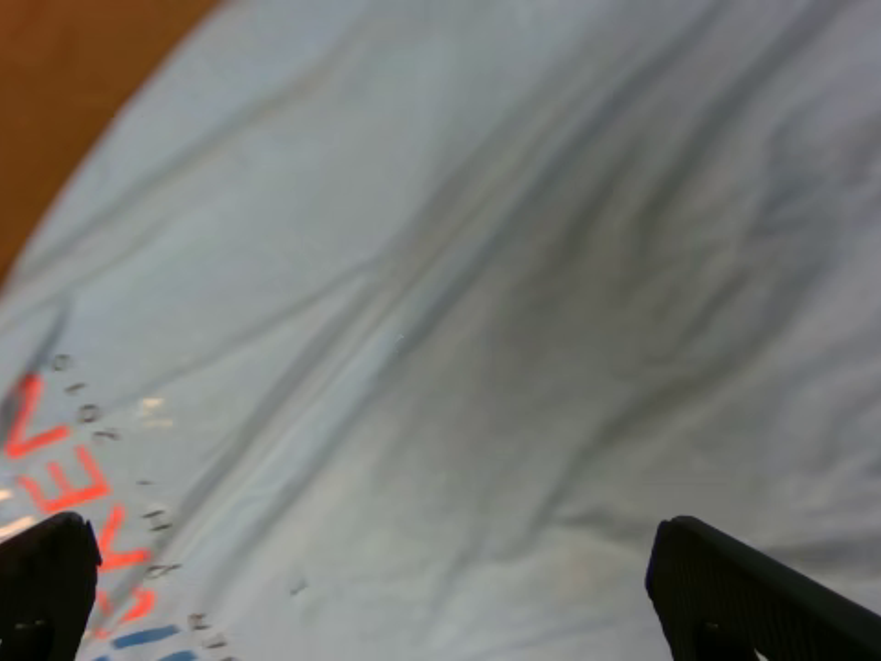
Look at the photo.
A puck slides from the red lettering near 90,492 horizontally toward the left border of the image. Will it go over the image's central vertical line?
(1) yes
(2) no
(2) no
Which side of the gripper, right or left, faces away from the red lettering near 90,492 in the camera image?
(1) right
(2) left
(1) right
